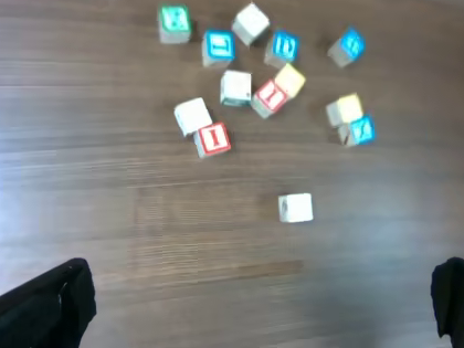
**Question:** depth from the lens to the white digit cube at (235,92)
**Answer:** 41 cm

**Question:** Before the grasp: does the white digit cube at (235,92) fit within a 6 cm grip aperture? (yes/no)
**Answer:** Yes

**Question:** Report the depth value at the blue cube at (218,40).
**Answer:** 41 cm

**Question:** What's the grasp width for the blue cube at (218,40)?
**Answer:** 4 cm

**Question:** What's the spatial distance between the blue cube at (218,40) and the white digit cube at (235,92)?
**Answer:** 6 cm

